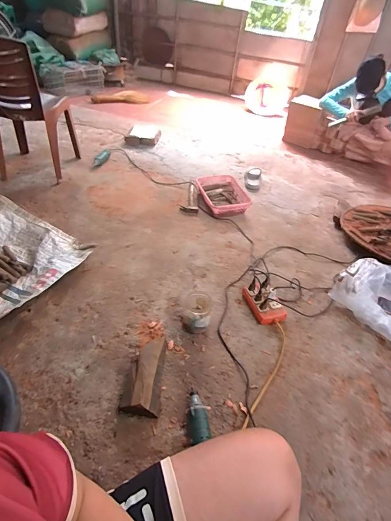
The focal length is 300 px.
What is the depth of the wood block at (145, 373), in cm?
89.6
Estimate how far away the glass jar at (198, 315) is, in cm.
104.1
